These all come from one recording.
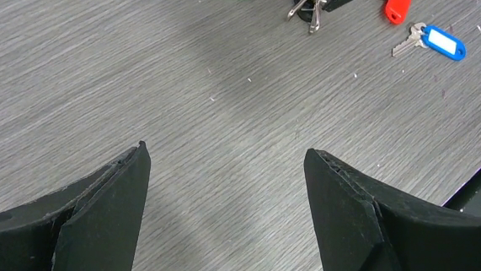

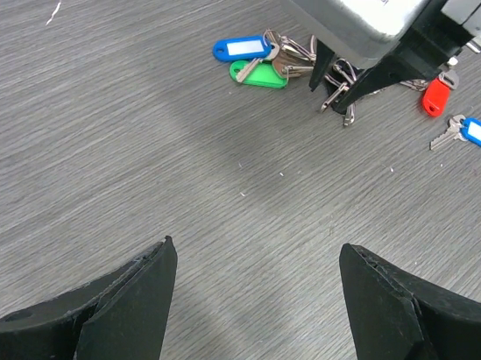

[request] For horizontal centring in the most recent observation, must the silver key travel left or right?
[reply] Left.
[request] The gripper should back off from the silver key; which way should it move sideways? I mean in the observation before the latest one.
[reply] Left.
